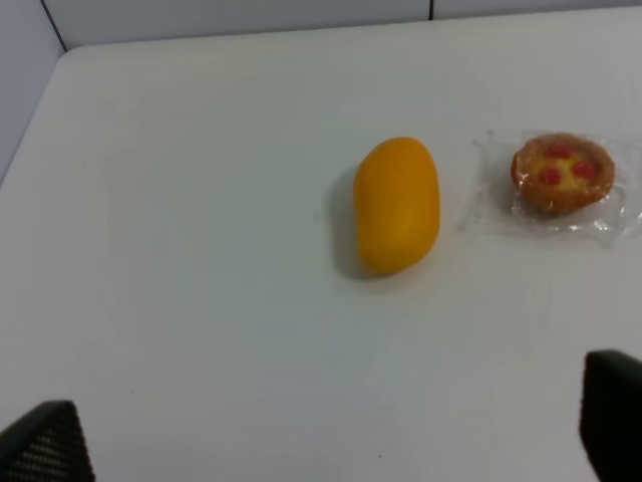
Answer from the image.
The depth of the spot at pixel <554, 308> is 43cm.
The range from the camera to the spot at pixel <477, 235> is 48cm.
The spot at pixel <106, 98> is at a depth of 63cm.
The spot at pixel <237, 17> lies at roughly 67cm from the camera.
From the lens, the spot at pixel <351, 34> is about 67cm away.
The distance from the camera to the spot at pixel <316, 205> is 51cm.
